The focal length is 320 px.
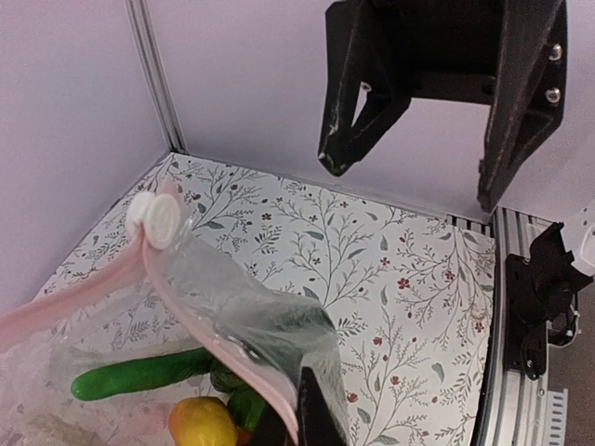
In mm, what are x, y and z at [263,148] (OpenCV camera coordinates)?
(-65, -149, 654)

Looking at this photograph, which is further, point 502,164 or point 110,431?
point 110,431

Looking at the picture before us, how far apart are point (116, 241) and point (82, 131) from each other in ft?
0.717

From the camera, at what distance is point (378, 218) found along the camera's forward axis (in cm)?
52.1

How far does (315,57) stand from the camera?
47.1cm

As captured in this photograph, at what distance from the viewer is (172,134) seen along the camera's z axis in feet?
2.325

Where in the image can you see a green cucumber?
(139, 376)

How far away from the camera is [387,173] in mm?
574

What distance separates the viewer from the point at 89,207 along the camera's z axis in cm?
54.5

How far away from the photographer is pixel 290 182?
23.31 inches

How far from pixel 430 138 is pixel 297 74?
253 mm

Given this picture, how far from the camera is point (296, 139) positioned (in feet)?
1.993

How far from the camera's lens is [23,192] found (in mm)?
398

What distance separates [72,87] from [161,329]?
44.3 centimetres

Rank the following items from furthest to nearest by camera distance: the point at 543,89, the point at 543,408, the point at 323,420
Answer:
the point at 543,408 > the point at 543,89 > the point at 323,420

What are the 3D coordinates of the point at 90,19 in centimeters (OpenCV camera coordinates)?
(-37.1, -36.2, 41.5)

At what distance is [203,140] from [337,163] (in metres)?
0.653

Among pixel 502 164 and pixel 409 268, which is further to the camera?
pixel 409 268
